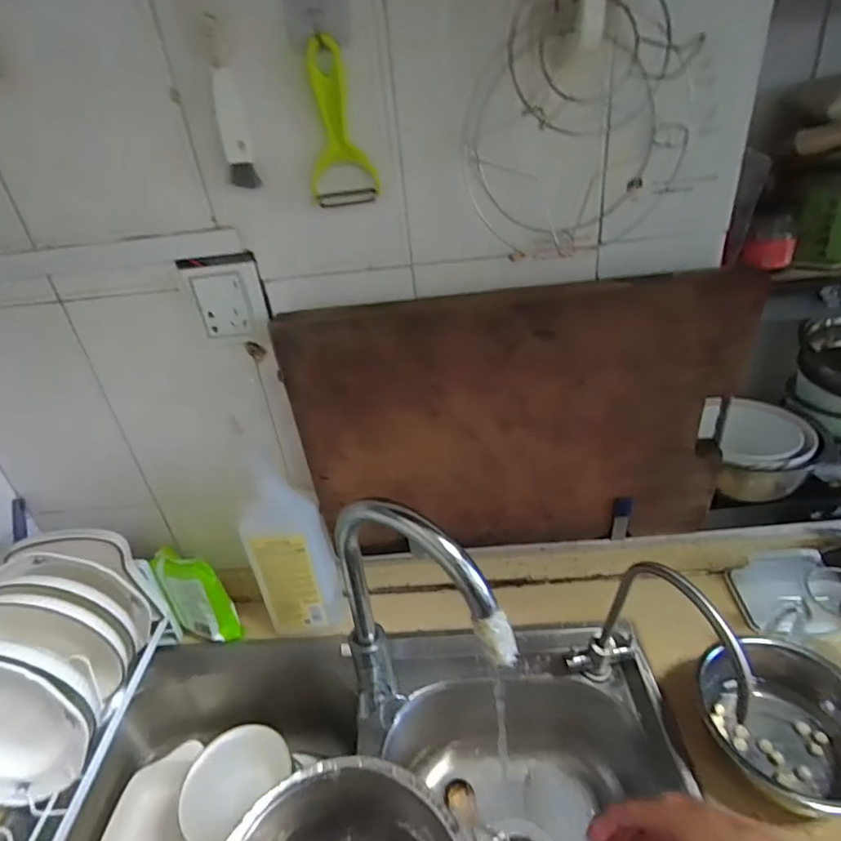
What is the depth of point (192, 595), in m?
0.68
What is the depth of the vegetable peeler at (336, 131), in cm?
46.7
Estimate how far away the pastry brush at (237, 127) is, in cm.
46.5
